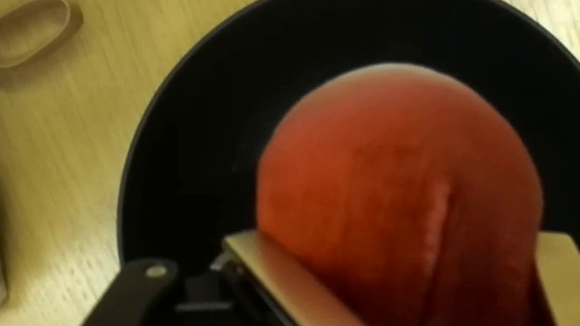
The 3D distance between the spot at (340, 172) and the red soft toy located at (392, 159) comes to 10 millimetres.
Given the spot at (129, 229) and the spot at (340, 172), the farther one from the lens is the spot at (129, 229).
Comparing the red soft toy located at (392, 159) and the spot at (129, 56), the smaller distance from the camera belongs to the red soft toy located at (392, 159).
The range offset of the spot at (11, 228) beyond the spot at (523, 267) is 155 millimetres.
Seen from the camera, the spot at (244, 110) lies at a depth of 233 millimetres.
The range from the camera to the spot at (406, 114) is 110 millimetres.
